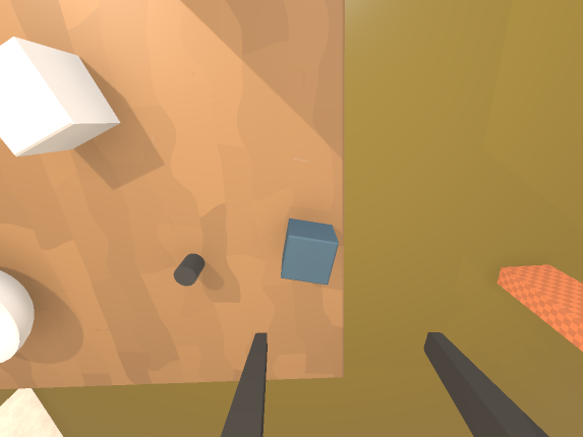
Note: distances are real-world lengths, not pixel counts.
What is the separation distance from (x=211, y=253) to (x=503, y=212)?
4.127 feet

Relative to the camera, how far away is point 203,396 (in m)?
1.495

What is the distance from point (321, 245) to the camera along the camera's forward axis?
219 mm

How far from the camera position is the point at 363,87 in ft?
3.050

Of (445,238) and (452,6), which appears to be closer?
(452,6)

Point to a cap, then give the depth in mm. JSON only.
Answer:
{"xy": [189, 269], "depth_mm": 246}

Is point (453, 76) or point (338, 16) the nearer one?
point (338, 16)

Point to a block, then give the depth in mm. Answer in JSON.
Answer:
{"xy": [308, 251], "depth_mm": 221}

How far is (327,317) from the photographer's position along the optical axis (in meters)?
0.300

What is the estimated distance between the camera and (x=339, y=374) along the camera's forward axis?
333 mm

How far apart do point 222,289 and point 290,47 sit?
0.788 ft

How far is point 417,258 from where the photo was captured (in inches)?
45.94

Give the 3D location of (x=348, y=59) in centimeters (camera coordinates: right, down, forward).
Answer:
(18.9, -53.4, 90.0)

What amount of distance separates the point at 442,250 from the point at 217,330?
3.701 feet

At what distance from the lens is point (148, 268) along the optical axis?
0.910ft

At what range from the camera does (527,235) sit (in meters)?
1.127

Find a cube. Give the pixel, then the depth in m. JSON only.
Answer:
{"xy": [37, 98], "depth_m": 0.169}

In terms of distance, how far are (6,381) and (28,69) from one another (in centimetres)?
43.2

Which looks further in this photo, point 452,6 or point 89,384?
point 452,6

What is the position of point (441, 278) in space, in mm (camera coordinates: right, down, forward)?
(684, 281, 1204)
